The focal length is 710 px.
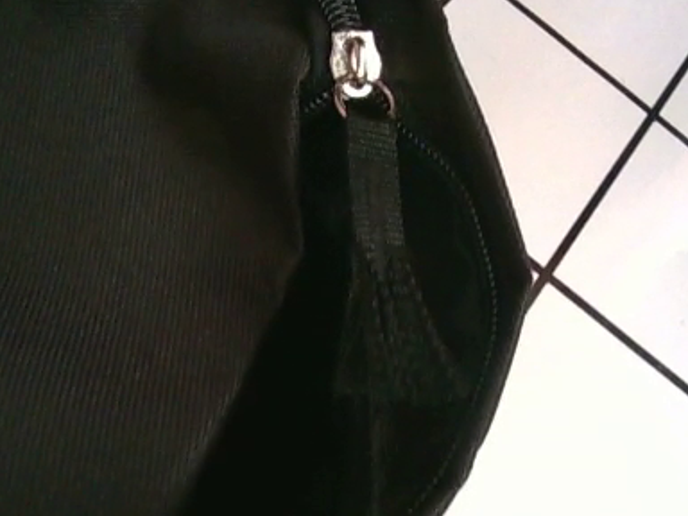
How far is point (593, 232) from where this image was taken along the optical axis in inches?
11.00

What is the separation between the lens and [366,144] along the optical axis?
124 millimetres

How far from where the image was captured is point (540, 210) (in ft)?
0.909

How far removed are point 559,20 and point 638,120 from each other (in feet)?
0.185

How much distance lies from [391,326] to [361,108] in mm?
41

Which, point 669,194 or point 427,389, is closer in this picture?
point 427,389

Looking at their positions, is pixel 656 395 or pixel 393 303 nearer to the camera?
pixel 393 303

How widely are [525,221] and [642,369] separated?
72mm

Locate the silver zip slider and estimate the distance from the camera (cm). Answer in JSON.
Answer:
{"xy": [355, 58], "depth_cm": 13.1}

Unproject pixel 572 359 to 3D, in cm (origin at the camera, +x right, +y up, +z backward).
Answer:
(8.4, -3.7, -25.7)

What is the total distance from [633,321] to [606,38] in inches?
5.22

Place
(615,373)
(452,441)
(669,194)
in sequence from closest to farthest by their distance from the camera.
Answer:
(452,441) < (615,373) < (669,194)

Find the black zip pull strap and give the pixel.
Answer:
(378, 310)

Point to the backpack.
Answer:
[31,275]

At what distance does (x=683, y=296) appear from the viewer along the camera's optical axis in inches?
10.97

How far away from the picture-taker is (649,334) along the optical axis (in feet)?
0.880

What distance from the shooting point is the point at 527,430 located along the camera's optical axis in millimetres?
242

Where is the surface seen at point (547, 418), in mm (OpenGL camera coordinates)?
(72, -57, -246)

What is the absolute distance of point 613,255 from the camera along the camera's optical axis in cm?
27.8

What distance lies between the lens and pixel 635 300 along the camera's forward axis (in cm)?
27.2
